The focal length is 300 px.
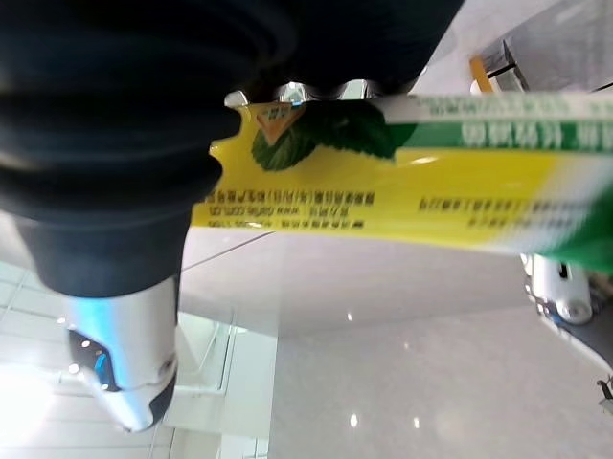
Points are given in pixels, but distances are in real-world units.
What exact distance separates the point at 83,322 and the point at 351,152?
0.091 metres

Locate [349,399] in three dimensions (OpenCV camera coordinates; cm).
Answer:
(31.2, 84.0, 163.1)

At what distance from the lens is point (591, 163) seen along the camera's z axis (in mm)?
86

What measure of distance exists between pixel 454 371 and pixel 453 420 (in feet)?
0.675

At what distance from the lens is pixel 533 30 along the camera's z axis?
0.442m

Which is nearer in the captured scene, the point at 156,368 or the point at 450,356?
the point at 156,368

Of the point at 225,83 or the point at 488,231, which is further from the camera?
the point at 488,231

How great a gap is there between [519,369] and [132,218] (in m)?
1.680

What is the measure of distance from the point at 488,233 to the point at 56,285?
12.2 centimetres

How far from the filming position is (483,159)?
0.091 meters

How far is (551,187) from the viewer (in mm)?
89

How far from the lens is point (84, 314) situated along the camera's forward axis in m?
0.071

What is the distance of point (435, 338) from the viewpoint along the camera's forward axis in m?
1.520

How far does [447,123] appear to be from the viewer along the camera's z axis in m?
0.093

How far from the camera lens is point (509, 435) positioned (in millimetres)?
1221

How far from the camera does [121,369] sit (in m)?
0.087

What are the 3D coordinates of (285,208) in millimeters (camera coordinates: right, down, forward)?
(-2, -13, 110)

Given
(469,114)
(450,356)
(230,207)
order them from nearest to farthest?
(469,114), (230,207), (450,356)

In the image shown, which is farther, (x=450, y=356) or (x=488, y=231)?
(x=450, y=356)

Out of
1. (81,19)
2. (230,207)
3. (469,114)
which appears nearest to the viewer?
(81,19)

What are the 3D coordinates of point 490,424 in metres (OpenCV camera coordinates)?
(0.841, 0.762, 1.269)

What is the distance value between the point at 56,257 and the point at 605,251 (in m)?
0.152
